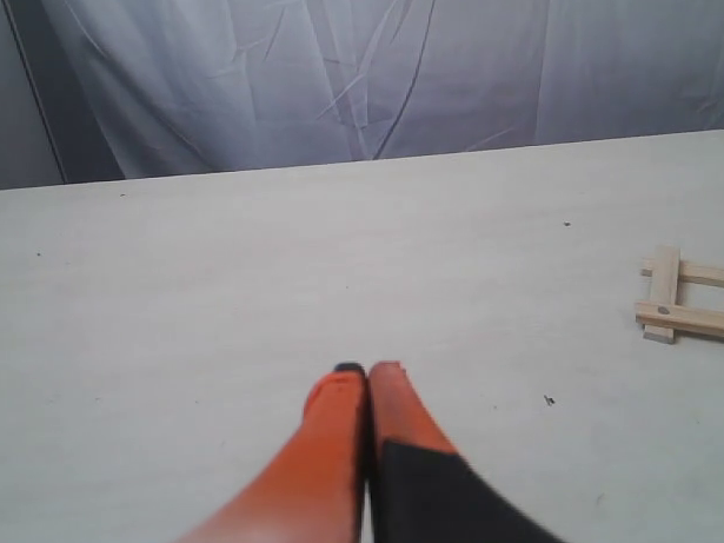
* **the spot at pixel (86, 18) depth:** 0.763 metres
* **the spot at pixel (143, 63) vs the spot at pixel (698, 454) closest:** the spot at pixel (698, 454)
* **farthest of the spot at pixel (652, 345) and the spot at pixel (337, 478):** the spot at pixel (652, 345)
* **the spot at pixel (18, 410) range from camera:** 0.372 metres
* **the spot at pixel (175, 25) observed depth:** 0.743 metres
